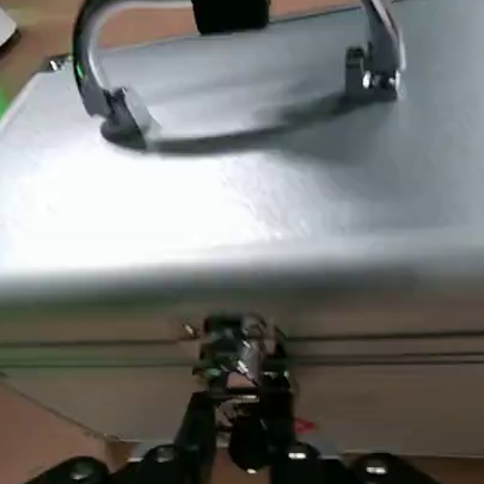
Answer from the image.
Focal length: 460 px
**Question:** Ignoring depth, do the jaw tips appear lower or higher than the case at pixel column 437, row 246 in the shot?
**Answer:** lower

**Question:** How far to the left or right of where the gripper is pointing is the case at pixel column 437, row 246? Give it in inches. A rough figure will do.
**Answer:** 2 right

